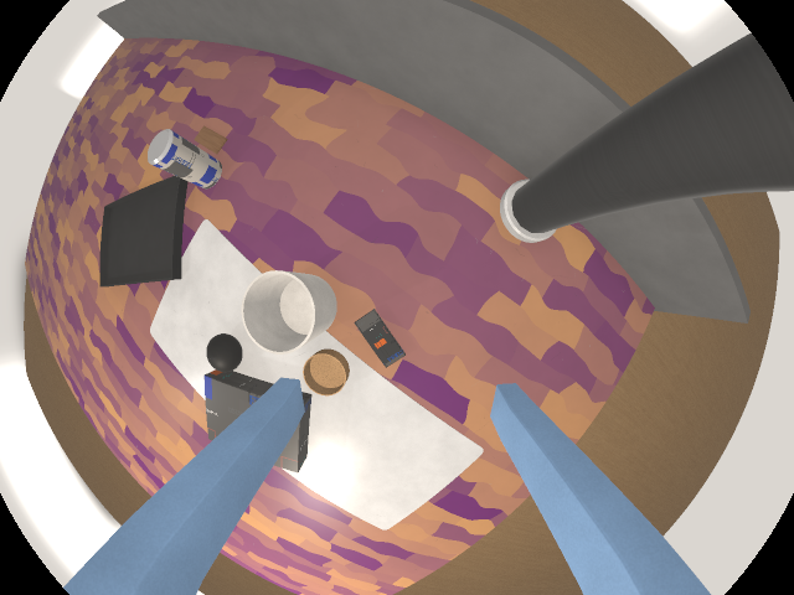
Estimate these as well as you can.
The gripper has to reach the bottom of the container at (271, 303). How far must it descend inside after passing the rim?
0.10 metres
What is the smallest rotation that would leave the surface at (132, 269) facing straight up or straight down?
0 deg
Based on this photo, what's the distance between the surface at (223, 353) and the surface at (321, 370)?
0.14 metres
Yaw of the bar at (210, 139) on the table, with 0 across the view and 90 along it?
35 deg
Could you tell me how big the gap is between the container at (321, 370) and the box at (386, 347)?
0.04 metres
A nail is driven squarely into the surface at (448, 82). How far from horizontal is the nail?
0 deg
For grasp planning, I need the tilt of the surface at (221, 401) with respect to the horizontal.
0 deg
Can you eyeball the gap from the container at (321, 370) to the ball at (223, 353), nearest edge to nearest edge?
0.10 metres
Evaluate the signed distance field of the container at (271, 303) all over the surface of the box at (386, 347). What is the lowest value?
0.03 metres
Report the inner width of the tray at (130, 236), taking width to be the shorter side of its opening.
0.18 metres
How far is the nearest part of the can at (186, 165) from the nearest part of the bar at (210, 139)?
0.01 metres
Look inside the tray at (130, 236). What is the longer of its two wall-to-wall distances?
0.28 metres
